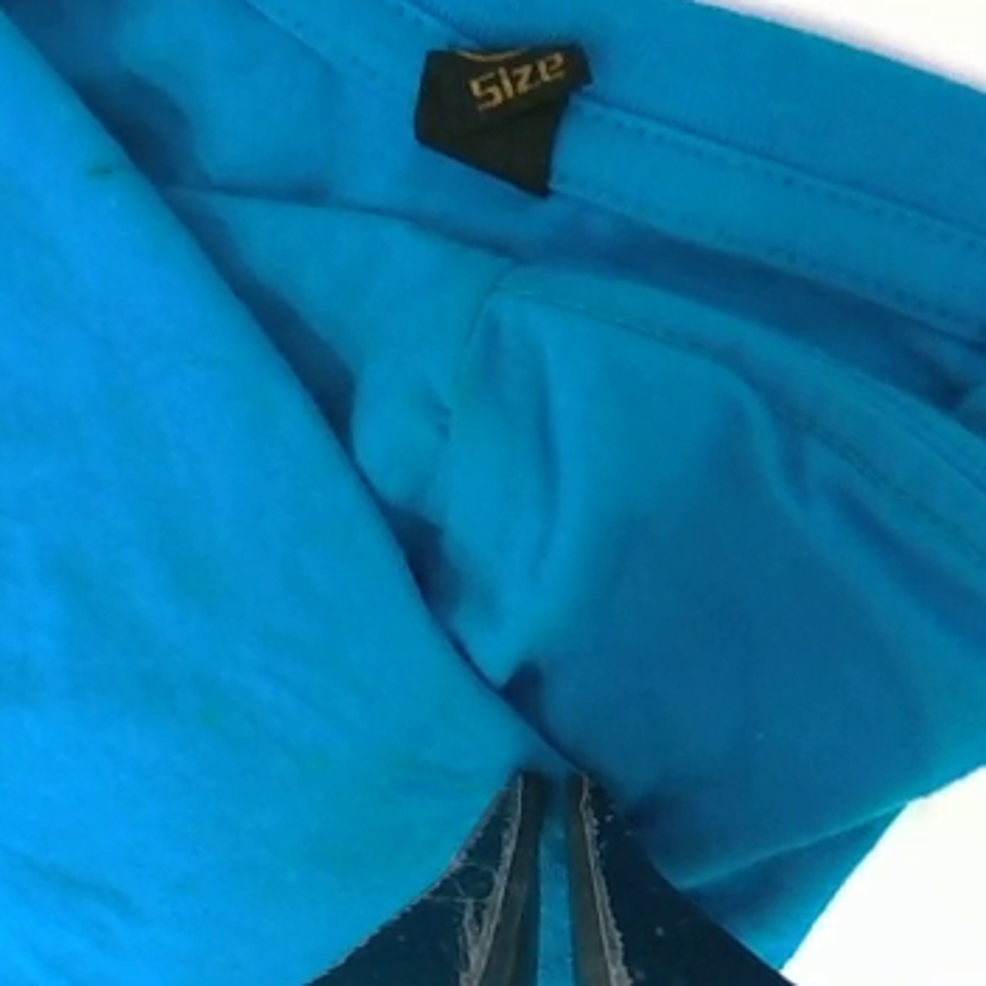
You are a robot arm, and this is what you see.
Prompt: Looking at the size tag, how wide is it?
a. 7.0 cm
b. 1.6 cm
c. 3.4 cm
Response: b

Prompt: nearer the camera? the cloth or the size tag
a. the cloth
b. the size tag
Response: b

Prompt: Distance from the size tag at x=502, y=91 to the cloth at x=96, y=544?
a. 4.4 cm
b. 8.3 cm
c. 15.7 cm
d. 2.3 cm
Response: b

